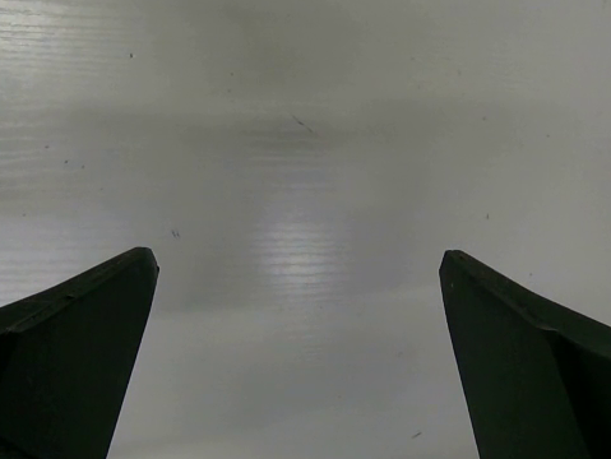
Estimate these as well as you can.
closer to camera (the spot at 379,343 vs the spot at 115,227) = The spot at 115,227
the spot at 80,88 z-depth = 18 centimeters
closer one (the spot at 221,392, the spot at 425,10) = The spot at 425,10
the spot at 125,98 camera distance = 19 centimeters
